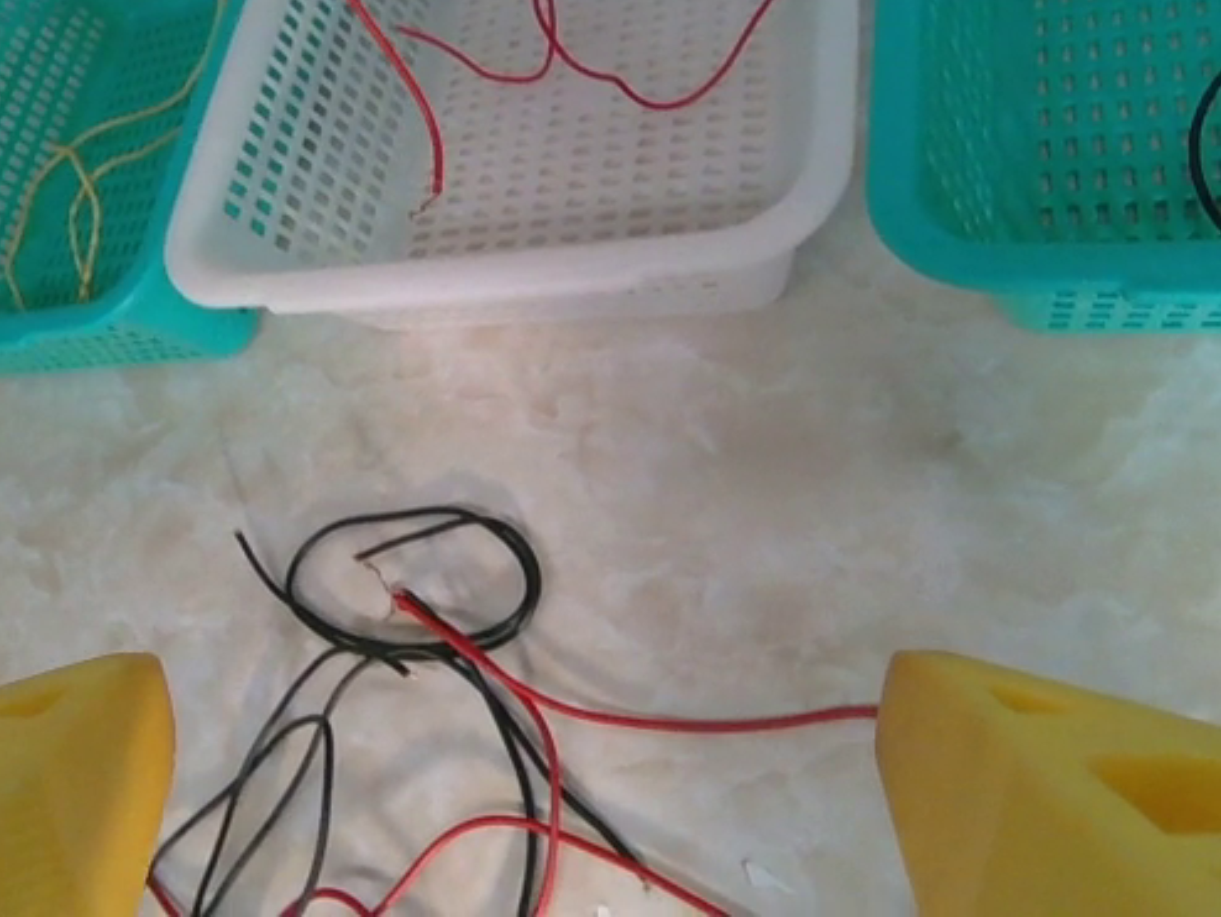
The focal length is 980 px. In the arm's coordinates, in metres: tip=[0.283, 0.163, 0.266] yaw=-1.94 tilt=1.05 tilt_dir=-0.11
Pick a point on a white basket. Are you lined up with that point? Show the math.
White basket: pixel (587, 201)
Where the gripper would land, going straight down: (867, 847)
Gap right in the image ≈ -0.072 m
Gap up in the image ≈ 0.262 m
Image right, in the arm's axes = (cos(yaw), sin(yaw)) = (cos(-1.94), sin(-1.94)) = (-0.361, -0.933)
Image up, in the arm's axes = (-sin(yaw), cos(yaw)) = (0.933, -0.361)
Move = gap right × image right + gap up × image up = -0.072 × (-0.361, -0.933) + 0.262 × (0.933, -0.361) = (0.270, -0.027) m
New position = tip + move = (0.283, 0.163) + (0.270, -0.027) = (0.553, 0.136) m
Distance to move = √(0.270² + (-0.027)²) = 0.271 m
Lined up (within 0.02 m)? 0.271 ≥ 0.02, so no
